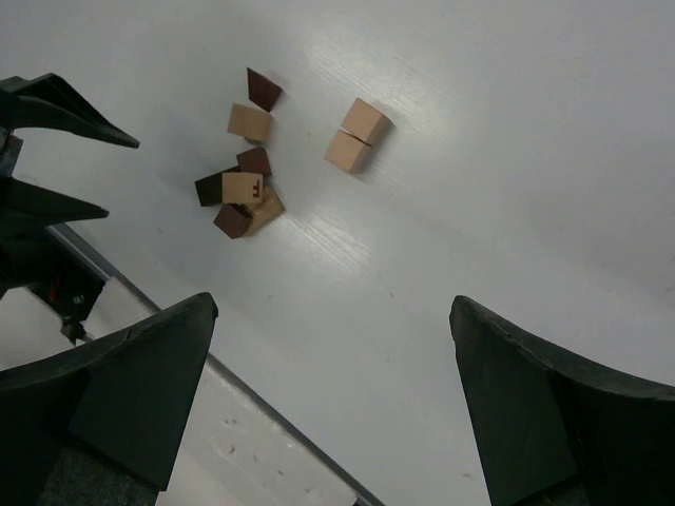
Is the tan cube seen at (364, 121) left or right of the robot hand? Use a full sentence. Relative to my fingers, the tan cube seen at (364, 121) is on my right.
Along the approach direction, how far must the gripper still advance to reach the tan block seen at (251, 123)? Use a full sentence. Depth-wise, along the approach, the tan block seen at (251, 123) lies in front of the fingers by 28.0 centimetres.
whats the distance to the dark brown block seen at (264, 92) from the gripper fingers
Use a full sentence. Distance from the claw tips to the dark brown block seen at (264, 92) is estimated at 33.2 centimetres.
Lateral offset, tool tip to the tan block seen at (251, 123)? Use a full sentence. The lateral offset of the tan block seen at (251, 123) from the gripper fingertips is 9.2 centimetres left.
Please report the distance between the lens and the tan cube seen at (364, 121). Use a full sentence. From where the picture was taken, the tan cube seen at (364, 121) is about 37.6 centimetres away.
